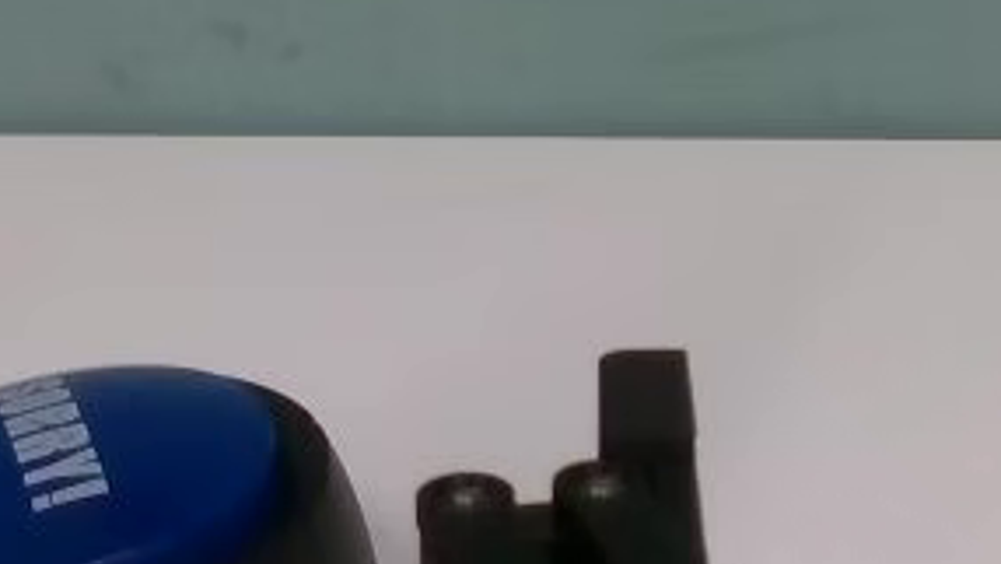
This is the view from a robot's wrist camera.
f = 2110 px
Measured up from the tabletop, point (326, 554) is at 2.3 cm.
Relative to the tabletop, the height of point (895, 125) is 0.0 cm.
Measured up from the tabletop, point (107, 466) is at 4.2 cm.
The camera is 18.5 cm above the tabletop.
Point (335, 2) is 3.4 cm above the tabletop.
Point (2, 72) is 1.5 cm above the tabletop.
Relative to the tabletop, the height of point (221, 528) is 3.5 cm.
